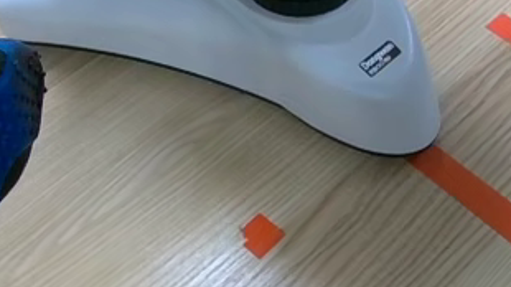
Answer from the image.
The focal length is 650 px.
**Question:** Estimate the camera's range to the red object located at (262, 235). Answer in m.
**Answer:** 0.341

